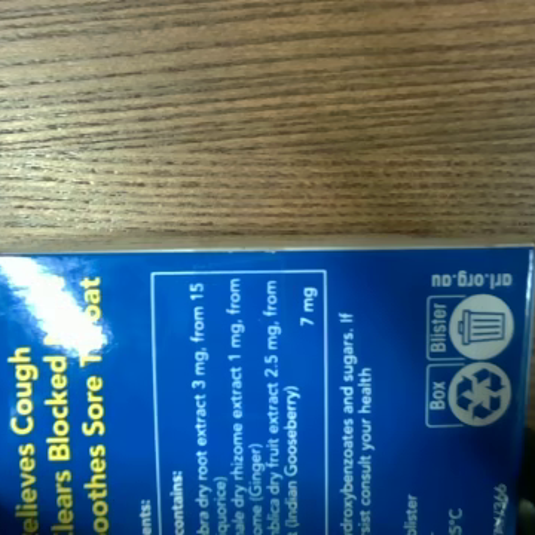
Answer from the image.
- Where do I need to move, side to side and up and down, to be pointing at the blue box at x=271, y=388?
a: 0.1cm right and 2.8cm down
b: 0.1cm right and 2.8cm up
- b
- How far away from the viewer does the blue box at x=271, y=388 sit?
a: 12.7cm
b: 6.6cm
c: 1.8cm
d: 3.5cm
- b
